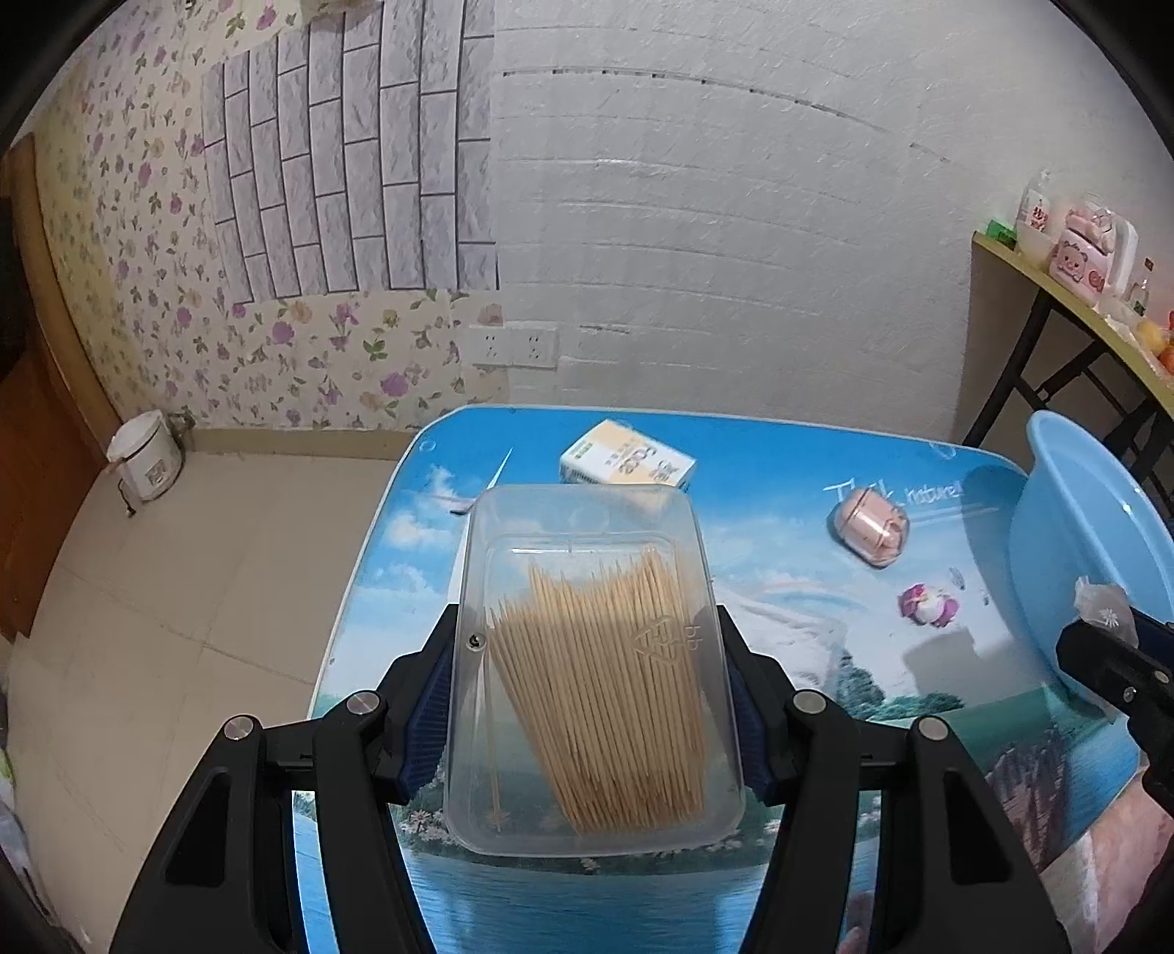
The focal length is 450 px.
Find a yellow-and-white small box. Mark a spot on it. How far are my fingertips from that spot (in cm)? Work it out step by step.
Where the fingertips would meet: at (585, 615), depth ≈ 13.1 cm
Yellow-and-white small box: at (609, 455), depth ≈ 24.8 cm
Forward = object depth − fingertip depth = 24.8 − 13.1 = 11.7 cm
Right of the fingertips ≈ 1.3 cm
Down from the fingertips ≈ -5.8 cm
Distance = √(forward² + right² + down²) = √(11.7² + 1.3² + (-5.8)²) = 13.1 cm
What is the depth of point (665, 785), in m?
0.084
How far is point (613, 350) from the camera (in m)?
0.823
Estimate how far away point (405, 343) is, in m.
0.834
